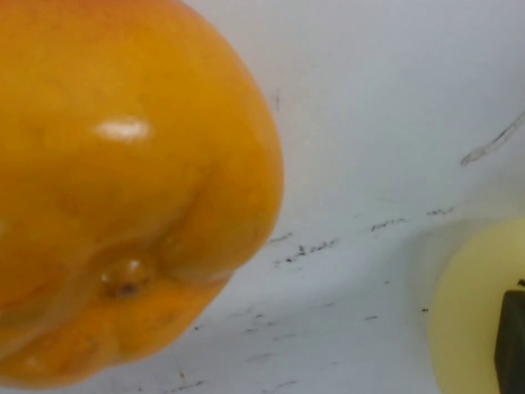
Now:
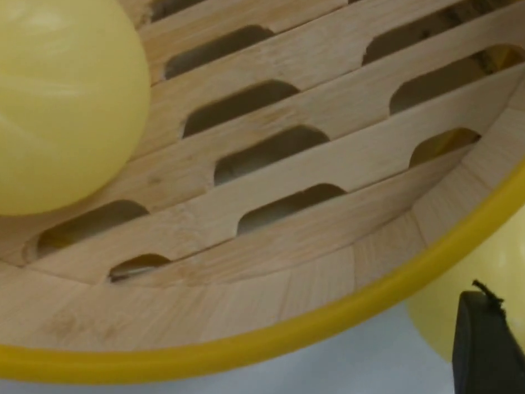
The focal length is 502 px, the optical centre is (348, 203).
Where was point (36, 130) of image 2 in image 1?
out of view
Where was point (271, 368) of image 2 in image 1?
out of view
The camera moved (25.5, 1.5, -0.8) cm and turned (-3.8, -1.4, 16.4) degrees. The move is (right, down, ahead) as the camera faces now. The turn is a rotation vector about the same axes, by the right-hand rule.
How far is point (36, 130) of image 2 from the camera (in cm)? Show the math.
In image 1: out of view, so can't triangulate
Depth by eye ≈ 9.5 cm
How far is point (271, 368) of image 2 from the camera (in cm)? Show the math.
In image 1: out of view, so can't triangulate
Depth by eye ≈ 17.1 cm
